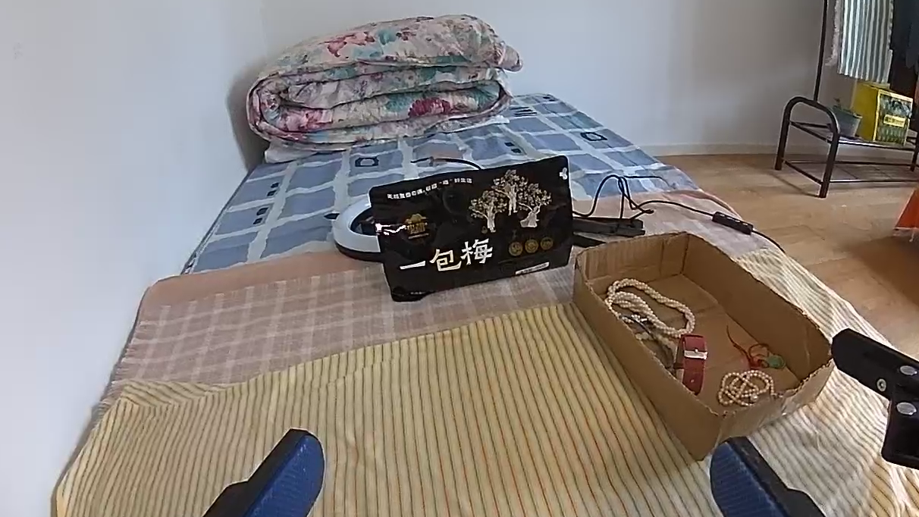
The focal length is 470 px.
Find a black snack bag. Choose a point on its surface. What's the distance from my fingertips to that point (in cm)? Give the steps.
Where the fingertips would meet: at (511, 426), depth ≈ 13.1 cm
Black snack bag: at (481, 224), depth ≈ 54.2 cm
Ahead = object depth - fingertip depth = 54.2 - 13.1 = 41.1 cm
Right of the fingertips ≈ -3.6 cm
Down from the fingertips ≈ -12.9 cm
Straight-line distance = √(ahead² + right² + down²) = √(41.1² + (-3.6)² + (-12.9)²) = 43.2 cm
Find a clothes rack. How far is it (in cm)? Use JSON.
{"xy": [873, 180], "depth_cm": 188.7}
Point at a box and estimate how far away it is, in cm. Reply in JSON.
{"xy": [730, 302], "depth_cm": 49.8}
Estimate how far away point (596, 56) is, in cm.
166.4
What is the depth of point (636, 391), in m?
0.420
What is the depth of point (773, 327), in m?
0.440
